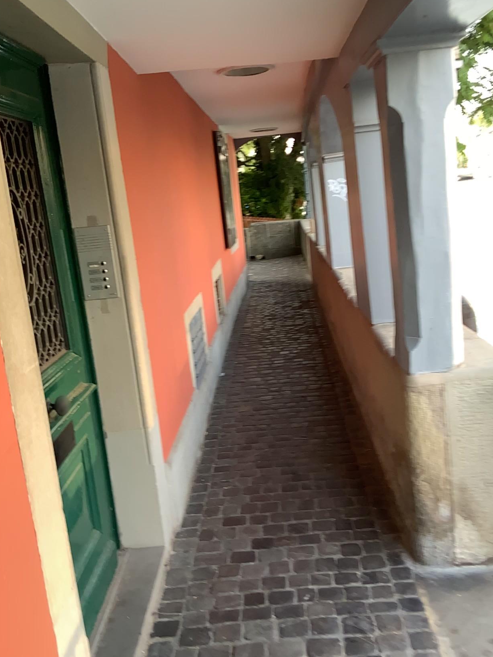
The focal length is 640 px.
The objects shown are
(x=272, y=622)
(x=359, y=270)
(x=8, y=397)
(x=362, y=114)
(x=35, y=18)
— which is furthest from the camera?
(x=359, y=270)

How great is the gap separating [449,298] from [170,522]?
61.4 inches

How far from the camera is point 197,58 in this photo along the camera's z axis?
2852mm

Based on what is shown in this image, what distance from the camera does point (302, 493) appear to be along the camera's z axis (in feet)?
10.1

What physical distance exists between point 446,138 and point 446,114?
3.1 inches

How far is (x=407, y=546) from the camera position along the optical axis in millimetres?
2509

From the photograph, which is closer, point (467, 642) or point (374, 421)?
point (467, 642)

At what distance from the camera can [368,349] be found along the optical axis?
10.8 feet

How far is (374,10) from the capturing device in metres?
1.94

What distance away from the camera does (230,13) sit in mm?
2150

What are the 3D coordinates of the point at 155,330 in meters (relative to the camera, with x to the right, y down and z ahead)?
(-0.41, 0.01, 2.93)

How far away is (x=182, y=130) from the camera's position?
15.0 ft

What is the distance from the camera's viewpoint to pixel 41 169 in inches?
85.3

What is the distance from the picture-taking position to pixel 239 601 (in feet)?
7.63

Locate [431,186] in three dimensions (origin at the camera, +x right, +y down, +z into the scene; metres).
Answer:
(0.63, -0.48, 2.15)

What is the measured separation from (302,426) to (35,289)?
224cm

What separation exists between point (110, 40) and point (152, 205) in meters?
0.81

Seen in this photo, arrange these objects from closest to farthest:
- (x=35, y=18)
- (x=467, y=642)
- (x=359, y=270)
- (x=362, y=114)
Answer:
(x=35, y=18) < (x=467, y=642) < (x=362, y=114) < (x=359, y=270)

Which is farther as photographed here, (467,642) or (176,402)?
(176,402)

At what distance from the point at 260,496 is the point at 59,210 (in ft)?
5.31

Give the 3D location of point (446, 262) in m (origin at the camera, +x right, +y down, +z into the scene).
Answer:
(0.70, -0.23, 2.21)

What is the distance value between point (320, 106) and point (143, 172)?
2.47m

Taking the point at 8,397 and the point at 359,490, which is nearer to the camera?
the point at 8,397
